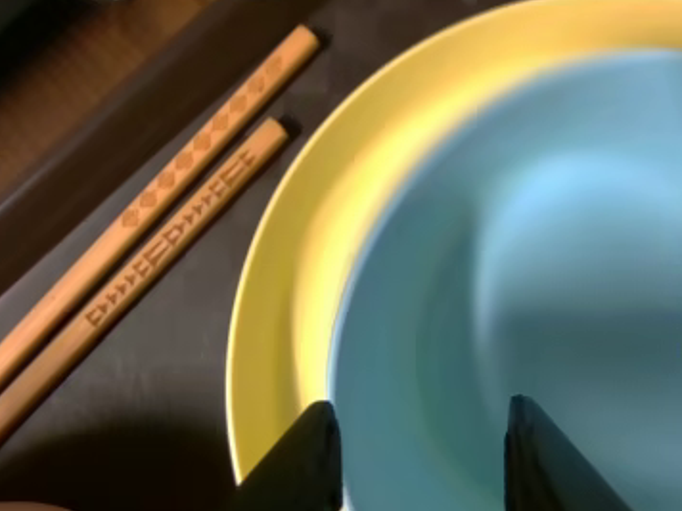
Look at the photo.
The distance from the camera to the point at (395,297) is 16.7 cm.
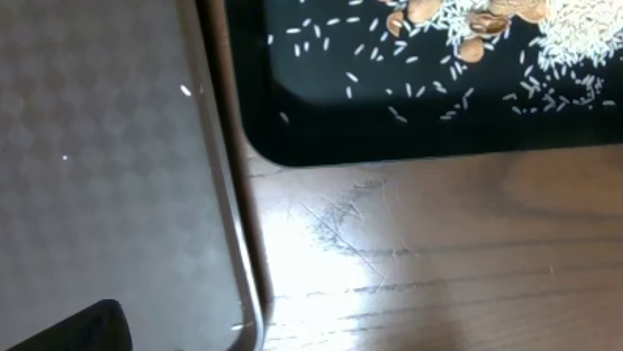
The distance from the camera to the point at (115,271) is 31.9 cm.
